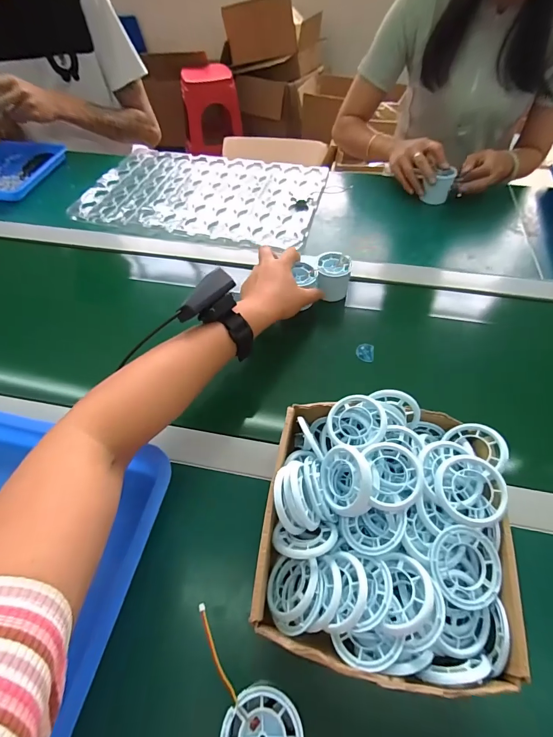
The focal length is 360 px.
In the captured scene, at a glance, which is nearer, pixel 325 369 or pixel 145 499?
pixel 145 499

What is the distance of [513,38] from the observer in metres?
0.639

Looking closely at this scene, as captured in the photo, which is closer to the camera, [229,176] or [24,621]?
[24,621]

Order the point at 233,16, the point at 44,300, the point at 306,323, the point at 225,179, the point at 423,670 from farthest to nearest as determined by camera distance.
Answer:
the point at 233,16
the point at 44,300
the point at 225,179
the point at 306,323
the point at 423,670

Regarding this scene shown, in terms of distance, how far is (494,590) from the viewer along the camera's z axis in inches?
10.79

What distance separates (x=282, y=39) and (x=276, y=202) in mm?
1840

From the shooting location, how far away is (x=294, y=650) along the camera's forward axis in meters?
0.254

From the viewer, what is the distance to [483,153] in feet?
2.182

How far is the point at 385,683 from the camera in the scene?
0.244 meters

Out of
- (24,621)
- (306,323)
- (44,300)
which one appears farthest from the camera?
(44,300)

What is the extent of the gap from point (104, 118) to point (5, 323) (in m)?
1.021

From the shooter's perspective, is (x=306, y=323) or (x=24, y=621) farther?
(x=306, y=323)

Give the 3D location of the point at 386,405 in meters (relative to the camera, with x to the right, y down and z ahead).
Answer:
(0.107, 0.036, 0.348)

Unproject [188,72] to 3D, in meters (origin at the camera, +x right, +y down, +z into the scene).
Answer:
(-0.451, -1.509, 1.822)

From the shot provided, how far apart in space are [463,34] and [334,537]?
0.879 metres

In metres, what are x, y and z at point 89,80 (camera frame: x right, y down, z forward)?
(-0.451, -0.696, 0.862)

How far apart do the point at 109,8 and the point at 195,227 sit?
0.591 metres

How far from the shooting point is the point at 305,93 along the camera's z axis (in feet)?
6.070

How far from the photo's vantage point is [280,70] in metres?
1.961

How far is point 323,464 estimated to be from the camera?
1.094 feet

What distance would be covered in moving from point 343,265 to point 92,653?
0.508m

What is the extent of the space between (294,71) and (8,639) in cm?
251.8

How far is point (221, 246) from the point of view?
0.628 m
